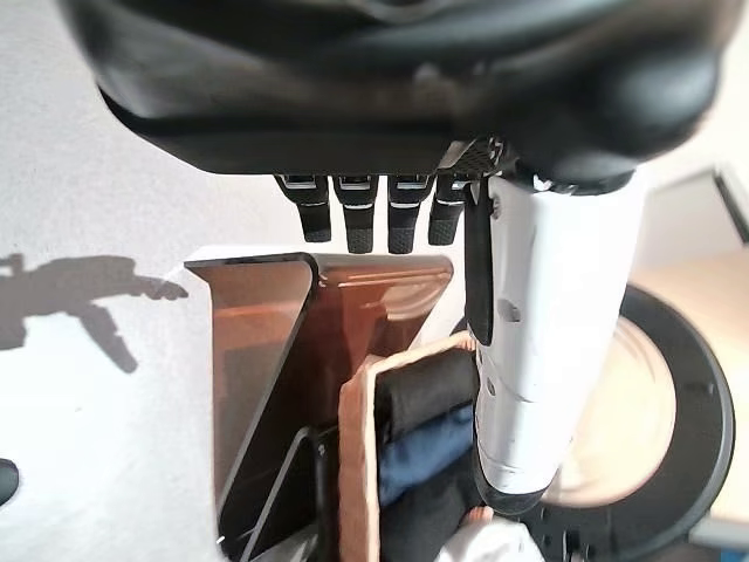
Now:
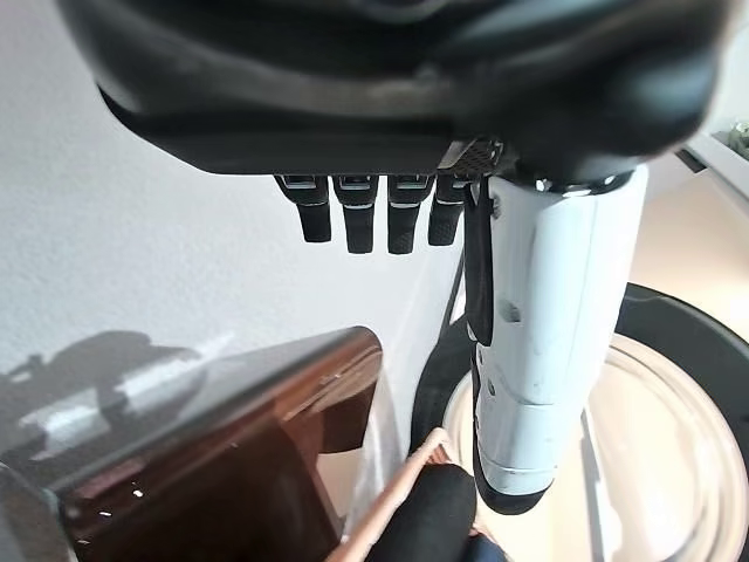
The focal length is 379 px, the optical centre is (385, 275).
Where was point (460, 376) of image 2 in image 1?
hidden
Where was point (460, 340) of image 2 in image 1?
hidden
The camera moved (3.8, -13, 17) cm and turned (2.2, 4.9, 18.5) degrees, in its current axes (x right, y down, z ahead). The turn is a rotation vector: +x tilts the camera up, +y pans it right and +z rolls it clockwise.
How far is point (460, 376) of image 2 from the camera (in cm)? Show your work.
Same point in image 1: hidden, so can't triangulate
Depth by eye ~ 53.4 cm
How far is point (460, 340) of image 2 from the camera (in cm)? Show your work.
Same point in image 1: hidden, so can't triangulate
Depth by eye ~ 56.1 cm
